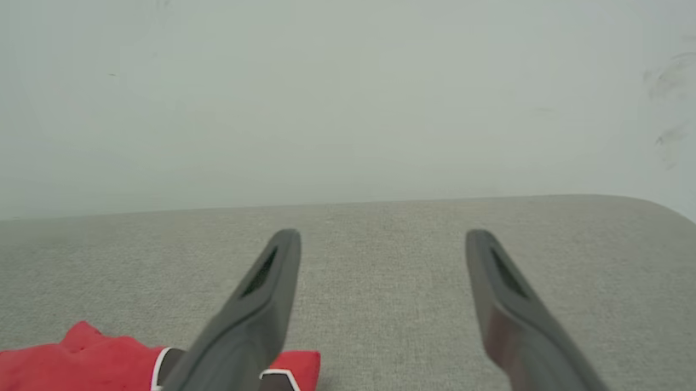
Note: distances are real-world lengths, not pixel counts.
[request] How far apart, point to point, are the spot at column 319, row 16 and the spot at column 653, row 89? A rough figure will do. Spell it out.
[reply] five hundred millimetres
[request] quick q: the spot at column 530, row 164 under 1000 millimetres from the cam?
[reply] yes
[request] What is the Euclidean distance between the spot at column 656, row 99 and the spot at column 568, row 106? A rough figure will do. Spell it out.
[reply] one hundred thirty-one millimetres
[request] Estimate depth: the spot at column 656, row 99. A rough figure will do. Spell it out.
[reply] five hundred ninety-eight millimetres
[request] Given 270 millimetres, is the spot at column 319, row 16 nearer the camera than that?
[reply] no
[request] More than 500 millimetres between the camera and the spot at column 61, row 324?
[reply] no
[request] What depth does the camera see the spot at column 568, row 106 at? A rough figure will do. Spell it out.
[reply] six hundred sixteen millimetres
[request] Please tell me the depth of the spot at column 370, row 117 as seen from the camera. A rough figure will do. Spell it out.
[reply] six hundred fifty-two millimetres
